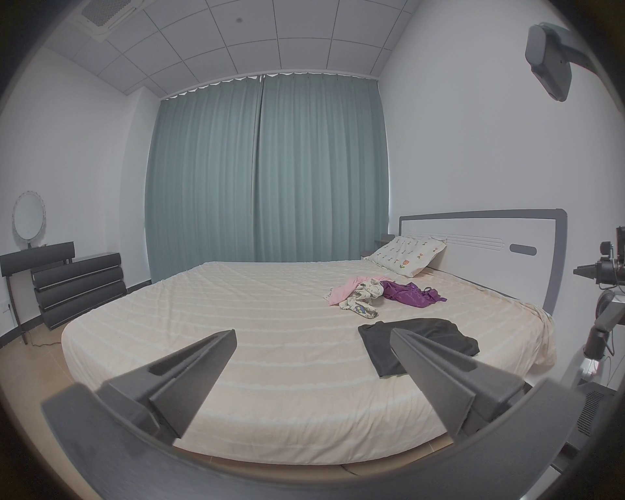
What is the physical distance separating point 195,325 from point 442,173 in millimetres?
1719

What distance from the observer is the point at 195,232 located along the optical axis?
1.852 meters

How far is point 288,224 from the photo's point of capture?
190.5 cm

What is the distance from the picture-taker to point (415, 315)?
1.880ft

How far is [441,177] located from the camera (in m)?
1.031

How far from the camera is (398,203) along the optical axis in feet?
5.548

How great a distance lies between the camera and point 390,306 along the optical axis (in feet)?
2.227

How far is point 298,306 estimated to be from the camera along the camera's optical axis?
0.708 meters

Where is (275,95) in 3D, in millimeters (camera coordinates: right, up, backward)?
(-460, 1981, -1664)

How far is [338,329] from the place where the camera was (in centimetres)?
53.4

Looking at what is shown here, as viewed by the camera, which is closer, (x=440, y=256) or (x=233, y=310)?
(x=233, y=310)

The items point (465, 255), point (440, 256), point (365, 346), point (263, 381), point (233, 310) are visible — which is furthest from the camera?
point (440, 256)

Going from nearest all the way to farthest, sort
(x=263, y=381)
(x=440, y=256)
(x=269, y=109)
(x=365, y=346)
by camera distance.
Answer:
1. (x=263, y=381)
2. (x=365, y=346)
3. (x=440, y=256)
4. (x=269, y=109)

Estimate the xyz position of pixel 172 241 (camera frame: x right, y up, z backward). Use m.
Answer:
(-1.836, 0.125, -1.840)

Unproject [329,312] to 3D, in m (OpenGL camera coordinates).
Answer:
(0.070, -0.247, -0.650)

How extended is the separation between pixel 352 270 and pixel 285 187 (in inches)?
47.47

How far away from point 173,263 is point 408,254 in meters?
2.698

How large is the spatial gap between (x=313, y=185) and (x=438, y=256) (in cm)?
144.5

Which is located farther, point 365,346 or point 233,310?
point 233,310

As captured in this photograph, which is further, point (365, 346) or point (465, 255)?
point (465, 255)

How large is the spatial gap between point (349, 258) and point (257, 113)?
7.068 ft

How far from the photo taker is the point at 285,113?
5.624ft

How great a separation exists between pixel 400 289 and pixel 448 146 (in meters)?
1.117
